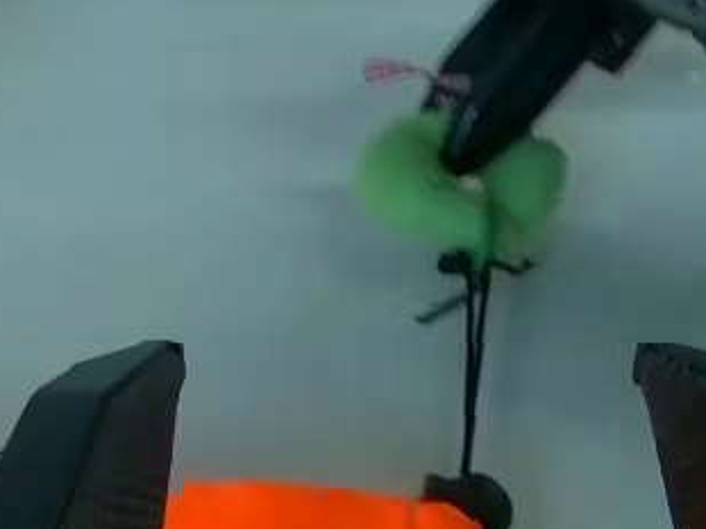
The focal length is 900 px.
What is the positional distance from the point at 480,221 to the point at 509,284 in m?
0.023

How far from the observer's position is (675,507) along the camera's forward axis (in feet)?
0.311

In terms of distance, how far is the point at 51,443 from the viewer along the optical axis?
0.071 meters

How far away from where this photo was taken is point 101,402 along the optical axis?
76 mm

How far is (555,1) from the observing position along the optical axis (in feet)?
0.871

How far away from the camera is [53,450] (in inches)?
2.76

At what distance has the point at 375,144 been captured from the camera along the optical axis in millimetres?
274

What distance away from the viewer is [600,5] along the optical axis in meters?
0.266

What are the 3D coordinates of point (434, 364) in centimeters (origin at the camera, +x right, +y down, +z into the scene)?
(2.2, 2.7, 24.4)

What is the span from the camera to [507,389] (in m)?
0.237

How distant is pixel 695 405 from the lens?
0.295 ft

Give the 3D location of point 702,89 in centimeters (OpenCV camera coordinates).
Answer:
(15.3, -7.6, 40.2)

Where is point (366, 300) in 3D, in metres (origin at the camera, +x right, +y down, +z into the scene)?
(0.004, 0.011, 0.265)
